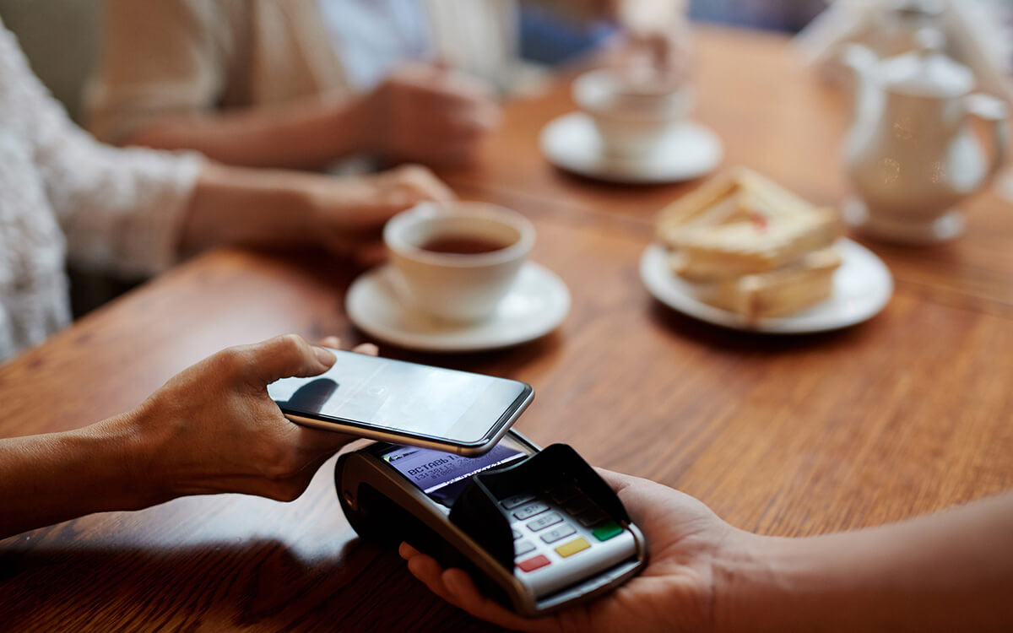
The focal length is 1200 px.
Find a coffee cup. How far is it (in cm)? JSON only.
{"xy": [457, 256], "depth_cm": 79.7}
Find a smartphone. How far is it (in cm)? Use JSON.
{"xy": [405, 402], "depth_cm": 60.6}
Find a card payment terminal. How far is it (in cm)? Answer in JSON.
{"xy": [498, 518], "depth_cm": 54.3}
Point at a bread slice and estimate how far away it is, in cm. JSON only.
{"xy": [743, 227], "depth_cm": 84.2}
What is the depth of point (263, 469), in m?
0.591
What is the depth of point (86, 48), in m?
1.194
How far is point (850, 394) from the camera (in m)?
0.731
